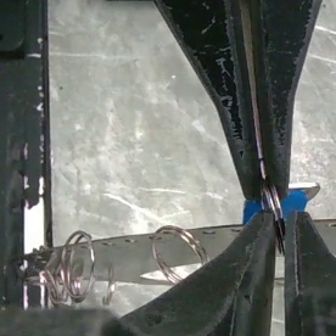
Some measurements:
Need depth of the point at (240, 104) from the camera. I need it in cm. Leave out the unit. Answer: 12.8
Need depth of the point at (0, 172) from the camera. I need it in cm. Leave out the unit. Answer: 34.6
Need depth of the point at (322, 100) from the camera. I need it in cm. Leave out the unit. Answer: 38.3
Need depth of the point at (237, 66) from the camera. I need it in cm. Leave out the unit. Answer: 12.1
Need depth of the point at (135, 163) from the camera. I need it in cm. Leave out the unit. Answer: 35.4
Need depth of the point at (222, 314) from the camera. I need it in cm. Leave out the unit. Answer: 7.5
